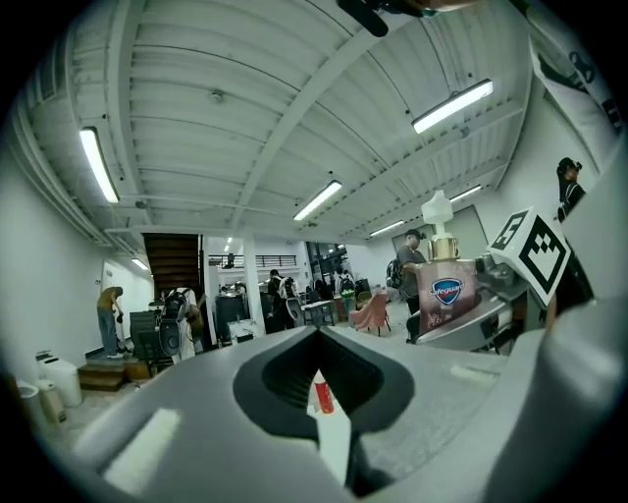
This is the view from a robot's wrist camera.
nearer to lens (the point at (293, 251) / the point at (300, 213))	point at (300, 213)
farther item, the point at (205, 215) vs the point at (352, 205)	point at (352, 205)
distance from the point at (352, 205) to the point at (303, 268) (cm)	264
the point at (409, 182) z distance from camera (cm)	267
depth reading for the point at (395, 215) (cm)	401
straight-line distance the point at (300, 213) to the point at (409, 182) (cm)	240
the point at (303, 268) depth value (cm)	495
